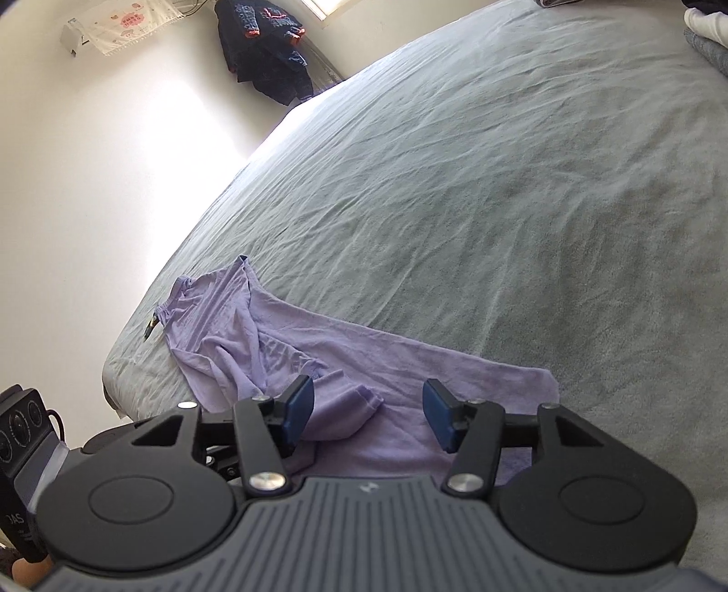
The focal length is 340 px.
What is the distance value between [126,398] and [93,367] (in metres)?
1.264

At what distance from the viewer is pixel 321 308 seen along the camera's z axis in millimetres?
287

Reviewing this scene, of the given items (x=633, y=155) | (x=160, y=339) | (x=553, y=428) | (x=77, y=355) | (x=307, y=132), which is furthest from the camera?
(x=77, y=355)

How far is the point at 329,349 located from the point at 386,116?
0.483 meters

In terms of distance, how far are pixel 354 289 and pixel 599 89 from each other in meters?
0.307

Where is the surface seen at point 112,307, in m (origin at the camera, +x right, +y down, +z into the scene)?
(-1.414, 0.027, 1.499)

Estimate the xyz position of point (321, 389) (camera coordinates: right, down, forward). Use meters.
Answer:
(-0.029, 0.055, 0.210)

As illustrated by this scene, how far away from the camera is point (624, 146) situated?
16.9cm

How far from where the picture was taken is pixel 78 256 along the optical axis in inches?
53.29

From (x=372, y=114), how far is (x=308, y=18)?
237.4 cm

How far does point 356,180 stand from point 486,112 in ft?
0.617

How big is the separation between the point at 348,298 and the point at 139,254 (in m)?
1.905

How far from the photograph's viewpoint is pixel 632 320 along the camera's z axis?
11.5 centimetres

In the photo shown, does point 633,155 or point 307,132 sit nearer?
point 633,155

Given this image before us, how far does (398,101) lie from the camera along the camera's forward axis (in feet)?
1.863

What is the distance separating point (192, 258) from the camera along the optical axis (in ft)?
3.074

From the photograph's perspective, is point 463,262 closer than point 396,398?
No

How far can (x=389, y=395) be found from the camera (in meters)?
0.181

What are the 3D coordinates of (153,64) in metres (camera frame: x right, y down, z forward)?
(-1.523, -1.697, 1.601)

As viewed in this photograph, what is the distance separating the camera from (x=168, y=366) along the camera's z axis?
0.474m

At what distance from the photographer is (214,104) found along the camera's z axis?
200.6 cm

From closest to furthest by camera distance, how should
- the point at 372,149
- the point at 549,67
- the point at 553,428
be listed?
1. the point at 553,428
2. the point at 549,67
3. the point at 372,149
